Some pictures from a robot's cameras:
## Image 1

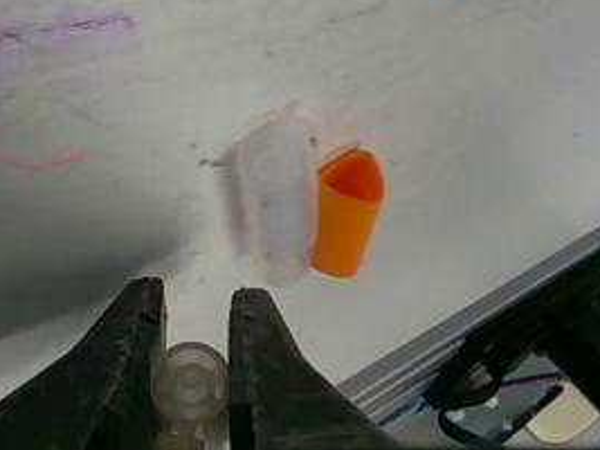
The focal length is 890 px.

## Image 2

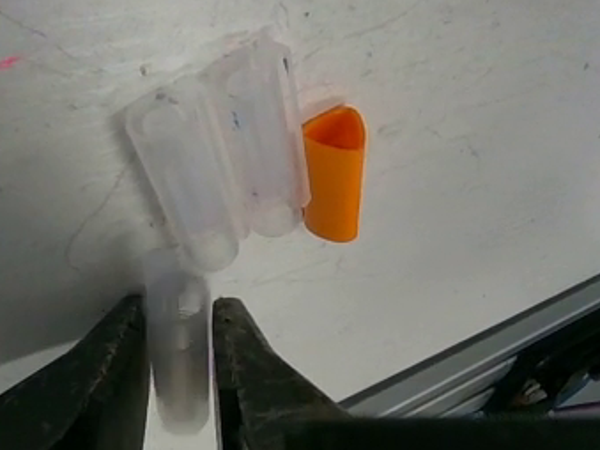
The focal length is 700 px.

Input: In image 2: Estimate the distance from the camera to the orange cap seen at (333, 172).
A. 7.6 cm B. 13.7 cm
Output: B.
